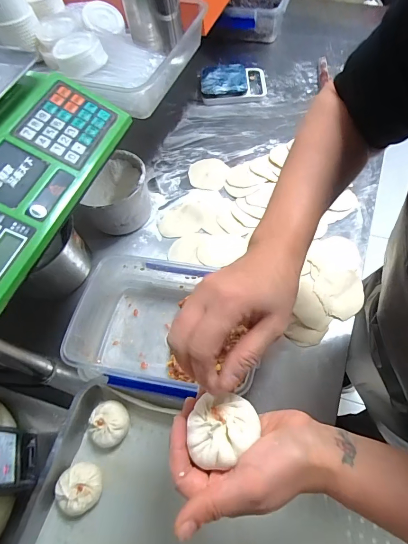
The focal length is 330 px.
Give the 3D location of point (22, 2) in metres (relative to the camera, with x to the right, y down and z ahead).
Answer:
(-0.324, -0.487, 0.627)

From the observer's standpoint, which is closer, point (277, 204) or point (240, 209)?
point (277, 204)

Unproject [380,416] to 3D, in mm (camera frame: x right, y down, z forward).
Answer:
(320, 260, 578)

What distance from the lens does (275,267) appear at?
277mm

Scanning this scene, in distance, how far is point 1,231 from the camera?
1.361ft

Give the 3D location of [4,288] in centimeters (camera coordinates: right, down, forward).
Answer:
(-22.4, 1.8, 40.1)

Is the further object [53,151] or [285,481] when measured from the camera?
[53,151]

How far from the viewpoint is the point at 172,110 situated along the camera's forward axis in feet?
3.122

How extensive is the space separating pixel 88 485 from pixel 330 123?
57.3 cm

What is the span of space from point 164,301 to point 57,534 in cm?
38.3

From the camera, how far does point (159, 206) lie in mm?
793

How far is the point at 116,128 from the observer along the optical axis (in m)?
0.503

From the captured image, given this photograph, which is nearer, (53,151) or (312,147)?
(312,147)

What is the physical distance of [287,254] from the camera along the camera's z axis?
28.8 centimetres

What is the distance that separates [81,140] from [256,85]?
0.667m

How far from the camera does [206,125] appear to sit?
0.904 metres

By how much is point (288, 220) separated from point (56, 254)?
47.8cm

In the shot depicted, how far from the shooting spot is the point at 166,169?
84.8cm

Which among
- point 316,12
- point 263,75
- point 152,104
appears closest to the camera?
point 152,104

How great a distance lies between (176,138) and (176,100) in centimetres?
13.7

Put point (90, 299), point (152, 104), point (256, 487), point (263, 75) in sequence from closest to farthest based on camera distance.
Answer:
point (256, 487)
point (152, 104)
point (90, 299)
point (263, 75)

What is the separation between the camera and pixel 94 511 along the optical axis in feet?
1.686

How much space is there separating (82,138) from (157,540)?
57.5 centimetres
